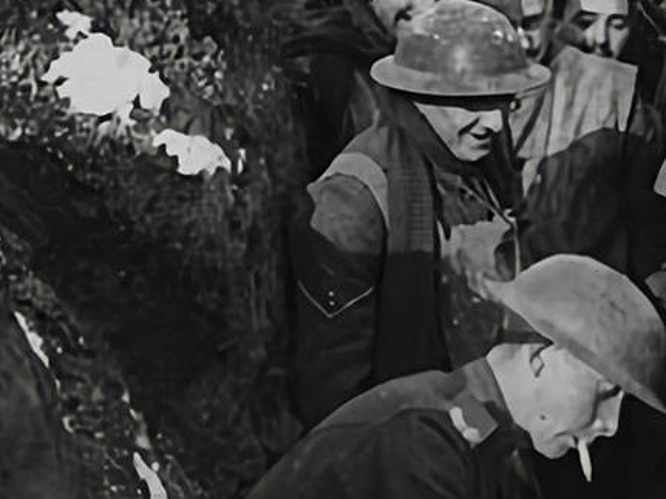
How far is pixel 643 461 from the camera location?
8.96 ft

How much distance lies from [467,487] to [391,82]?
0.62 m

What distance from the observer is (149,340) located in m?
2.83

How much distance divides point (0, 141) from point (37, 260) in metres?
0.17

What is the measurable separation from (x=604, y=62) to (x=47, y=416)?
929mm

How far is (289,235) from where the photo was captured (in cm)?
282

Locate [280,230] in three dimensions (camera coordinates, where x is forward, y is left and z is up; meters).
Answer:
(2.83, 0.07, 0.03)

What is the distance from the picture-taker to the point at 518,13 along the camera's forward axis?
2786mm

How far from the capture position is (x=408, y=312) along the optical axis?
276cm

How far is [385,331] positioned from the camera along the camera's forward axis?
9.03 feet

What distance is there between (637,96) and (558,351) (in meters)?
0.51

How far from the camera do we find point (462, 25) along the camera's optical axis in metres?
2.74

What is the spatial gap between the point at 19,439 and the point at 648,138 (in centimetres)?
97

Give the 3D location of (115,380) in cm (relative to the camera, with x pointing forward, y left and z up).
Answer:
(282, 31, -19)

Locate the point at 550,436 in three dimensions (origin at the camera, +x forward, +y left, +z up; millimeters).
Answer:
(2460, -275, -237)

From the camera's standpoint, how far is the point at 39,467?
2654mm

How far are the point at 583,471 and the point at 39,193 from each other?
86 cm

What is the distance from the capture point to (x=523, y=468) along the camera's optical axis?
8.58 ft
